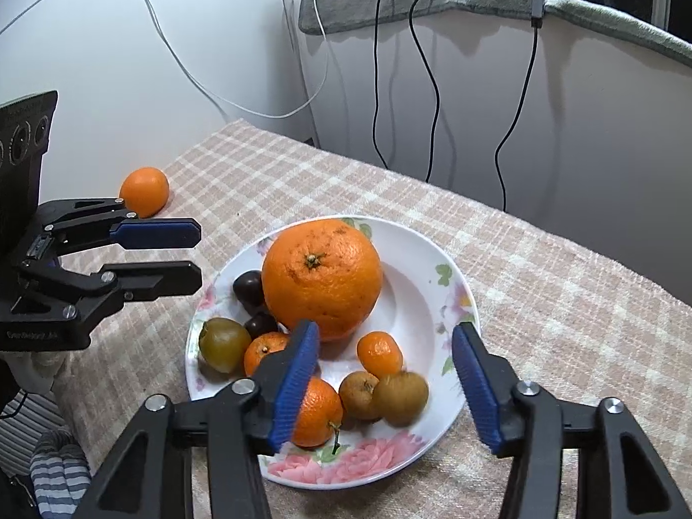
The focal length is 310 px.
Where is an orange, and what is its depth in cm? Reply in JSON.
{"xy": [322, 270], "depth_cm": 15.6}
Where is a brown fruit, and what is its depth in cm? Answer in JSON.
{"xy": [400, 397], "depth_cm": 13.3}
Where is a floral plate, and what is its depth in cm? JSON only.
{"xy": [425, 295], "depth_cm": 18.6}
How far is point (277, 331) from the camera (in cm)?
18.1
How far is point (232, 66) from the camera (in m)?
0.424
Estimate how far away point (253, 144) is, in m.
0.395
